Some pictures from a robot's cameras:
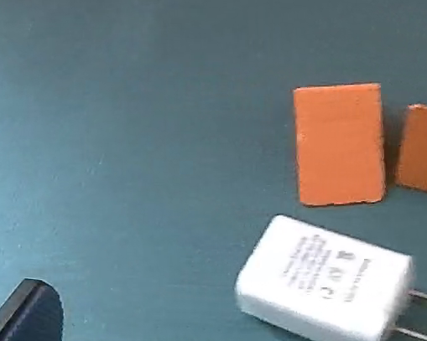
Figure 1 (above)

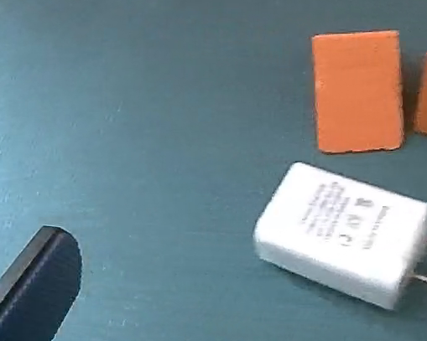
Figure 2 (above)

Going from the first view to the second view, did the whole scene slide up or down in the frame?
Up

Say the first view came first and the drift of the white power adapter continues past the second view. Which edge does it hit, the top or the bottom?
The top

